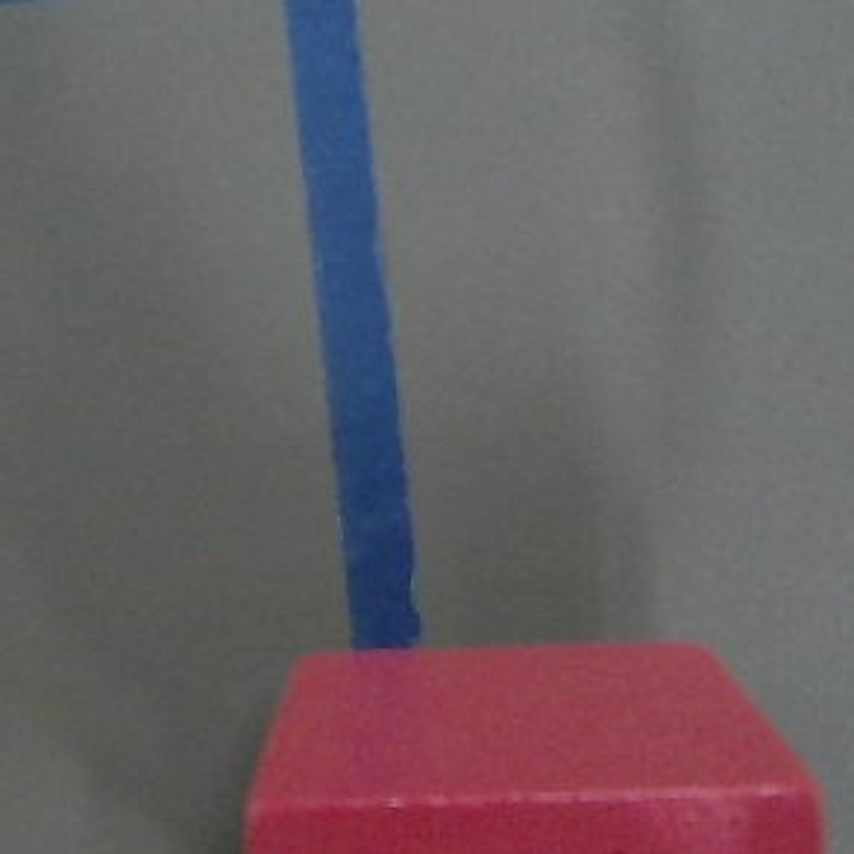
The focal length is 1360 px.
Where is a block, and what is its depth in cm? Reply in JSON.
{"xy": [515, 790], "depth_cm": 12.1}
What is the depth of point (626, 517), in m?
0.19
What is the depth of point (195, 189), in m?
0.19
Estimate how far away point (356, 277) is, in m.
0.19
